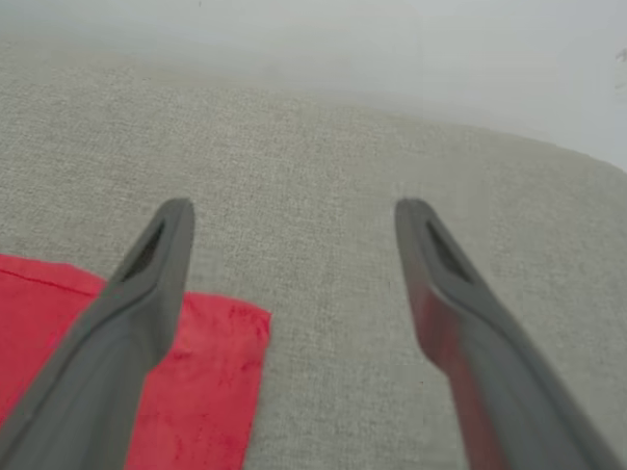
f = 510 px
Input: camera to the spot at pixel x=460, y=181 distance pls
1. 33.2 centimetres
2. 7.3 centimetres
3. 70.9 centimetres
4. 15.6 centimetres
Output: 1.
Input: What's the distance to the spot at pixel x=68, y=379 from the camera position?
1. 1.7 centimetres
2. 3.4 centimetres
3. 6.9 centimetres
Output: 3.
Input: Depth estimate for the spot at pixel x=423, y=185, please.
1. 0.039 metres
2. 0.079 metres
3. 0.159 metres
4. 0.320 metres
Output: 4.
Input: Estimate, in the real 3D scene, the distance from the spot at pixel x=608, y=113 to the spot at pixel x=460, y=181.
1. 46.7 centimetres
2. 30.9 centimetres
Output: 2.
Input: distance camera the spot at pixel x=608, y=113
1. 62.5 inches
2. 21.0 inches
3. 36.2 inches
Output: 2.
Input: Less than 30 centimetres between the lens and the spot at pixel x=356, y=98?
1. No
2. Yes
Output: 1.
